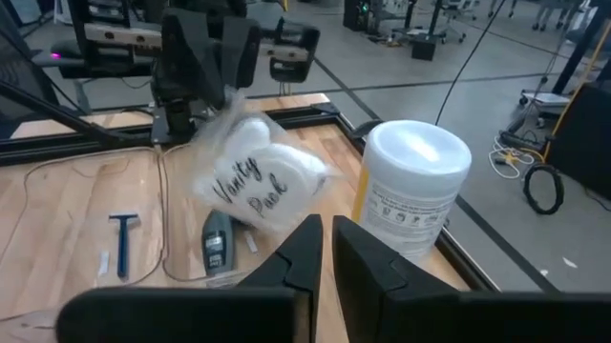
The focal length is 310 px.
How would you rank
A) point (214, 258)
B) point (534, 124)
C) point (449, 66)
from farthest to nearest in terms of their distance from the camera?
point (449, 66) → point (534, 124) → point (214, 258)

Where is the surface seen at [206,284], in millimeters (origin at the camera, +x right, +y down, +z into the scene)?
(-96, 110, 307)

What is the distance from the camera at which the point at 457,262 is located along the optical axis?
44.7 centimetres

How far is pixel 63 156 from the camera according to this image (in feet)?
2.03

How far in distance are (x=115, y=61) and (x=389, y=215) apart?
0.28 meters

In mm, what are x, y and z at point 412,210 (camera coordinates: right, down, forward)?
(109, 36, 308)

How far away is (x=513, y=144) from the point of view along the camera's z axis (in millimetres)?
2367

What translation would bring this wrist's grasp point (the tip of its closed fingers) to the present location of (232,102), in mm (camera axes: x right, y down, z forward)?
(-56, -64, 88)

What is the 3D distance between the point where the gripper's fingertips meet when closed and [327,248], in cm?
38.0

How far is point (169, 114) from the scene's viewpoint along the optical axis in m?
0.65

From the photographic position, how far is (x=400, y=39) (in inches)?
178.31

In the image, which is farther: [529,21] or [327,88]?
[529,21]

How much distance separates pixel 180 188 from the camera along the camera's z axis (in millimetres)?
564

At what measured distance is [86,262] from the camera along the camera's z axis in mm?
432

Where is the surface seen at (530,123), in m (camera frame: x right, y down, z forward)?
(1.991, -0.441, 2.688)

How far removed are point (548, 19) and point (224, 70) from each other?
23.878 ft

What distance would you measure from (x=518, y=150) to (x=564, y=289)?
4.007 ft

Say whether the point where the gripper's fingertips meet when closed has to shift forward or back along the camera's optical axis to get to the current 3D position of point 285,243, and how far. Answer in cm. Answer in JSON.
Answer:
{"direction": "back", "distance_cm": 2.9}

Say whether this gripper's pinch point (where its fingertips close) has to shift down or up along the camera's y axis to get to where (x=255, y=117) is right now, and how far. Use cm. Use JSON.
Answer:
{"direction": "up", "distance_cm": 5.3}

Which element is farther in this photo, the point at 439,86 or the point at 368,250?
the point at 439,86

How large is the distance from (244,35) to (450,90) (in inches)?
130.10

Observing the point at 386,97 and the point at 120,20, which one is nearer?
the point at 120,20

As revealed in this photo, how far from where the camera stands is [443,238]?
479 millimetres

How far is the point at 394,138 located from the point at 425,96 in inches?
122.27

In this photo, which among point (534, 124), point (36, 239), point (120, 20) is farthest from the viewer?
point (534, 124)

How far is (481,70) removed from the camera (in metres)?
3.81

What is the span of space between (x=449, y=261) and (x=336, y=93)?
2.77 meters
